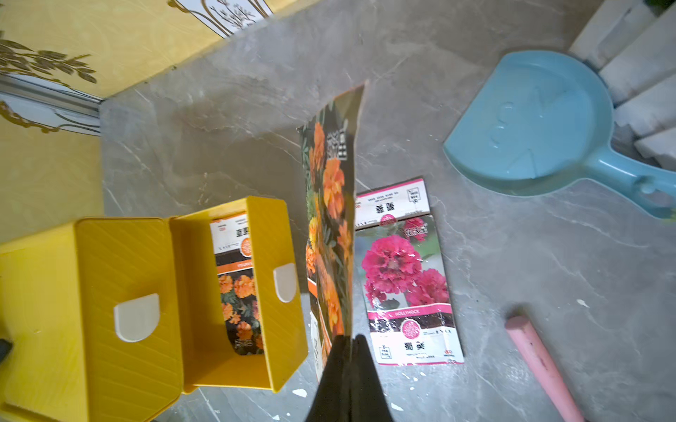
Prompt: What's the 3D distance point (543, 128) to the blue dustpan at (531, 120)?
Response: 16 millimeters

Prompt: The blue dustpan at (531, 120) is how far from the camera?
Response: 267 millimeters

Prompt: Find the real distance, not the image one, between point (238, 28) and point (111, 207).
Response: 514 millimeters

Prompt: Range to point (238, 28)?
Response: 440 millimeters

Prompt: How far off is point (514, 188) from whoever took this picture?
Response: 270 millimeters

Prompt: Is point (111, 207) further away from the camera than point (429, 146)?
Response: Yes

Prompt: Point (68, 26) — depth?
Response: 413 millimeters

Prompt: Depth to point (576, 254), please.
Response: 253 millimeters

